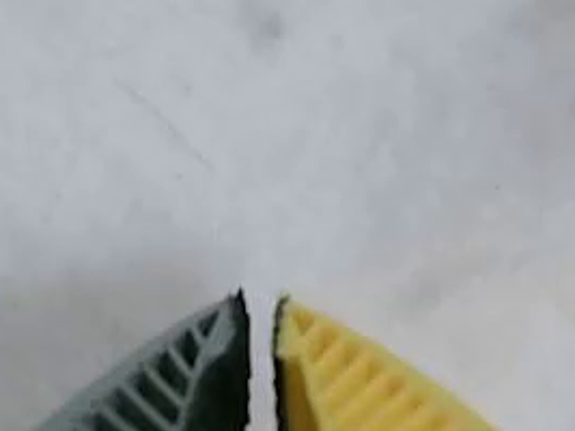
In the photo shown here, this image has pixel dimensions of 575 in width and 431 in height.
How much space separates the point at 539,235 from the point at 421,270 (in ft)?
0.06

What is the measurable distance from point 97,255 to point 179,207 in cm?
1.5

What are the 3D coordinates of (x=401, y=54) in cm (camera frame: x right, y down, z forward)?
(1.8, -2.6, 15.4)

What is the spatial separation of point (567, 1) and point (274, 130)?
52 millimetres

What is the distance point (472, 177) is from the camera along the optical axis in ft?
0.50

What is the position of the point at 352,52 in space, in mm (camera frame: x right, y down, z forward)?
(10, -26, 155)

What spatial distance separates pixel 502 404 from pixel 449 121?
4.4cm

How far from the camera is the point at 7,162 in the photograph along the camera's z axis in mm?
157

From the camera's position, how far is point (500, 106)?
0.15m

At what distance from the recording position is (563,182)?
0.15m

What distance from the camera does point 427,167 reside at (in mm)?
152

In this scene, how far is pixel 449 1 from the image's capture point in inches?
6.08

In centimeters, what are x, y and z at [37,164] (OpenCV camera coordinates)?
(-4.0, -0.8, 15.7)

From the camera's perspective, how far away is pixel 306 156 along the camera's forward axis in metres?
0.15

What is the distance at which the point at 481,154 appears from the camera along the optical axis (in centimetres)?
15.2

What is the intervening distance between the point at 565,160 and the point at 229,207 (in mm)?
54

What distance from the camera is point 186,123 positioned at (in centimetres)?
15.6

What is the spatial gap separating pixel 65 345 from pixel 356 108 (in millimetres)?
59
